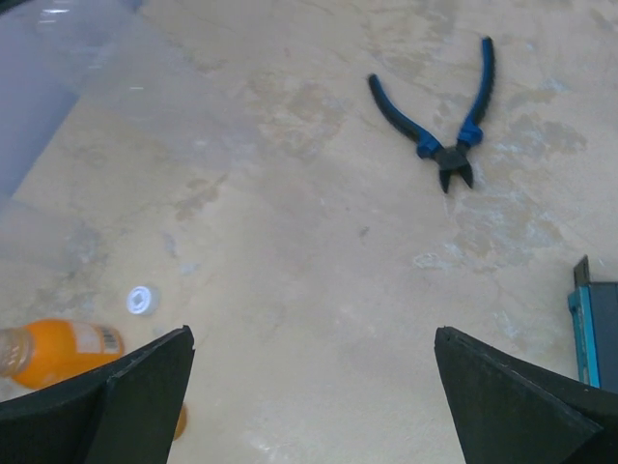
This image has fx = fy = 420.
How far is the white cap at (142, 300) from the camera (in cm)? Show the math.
Real span: about 3.2 cm
Edges: (126, 300), (158, 300)
Span in the image = 158 - 126 = 32 px
Depth = focal length * real span / span in the image = 420 * 3.2 / 32 = 42.0 cm
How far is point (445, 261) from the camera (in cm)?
35.0
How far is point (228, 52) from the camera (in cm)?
51.2
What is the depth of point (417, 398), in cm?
32.7
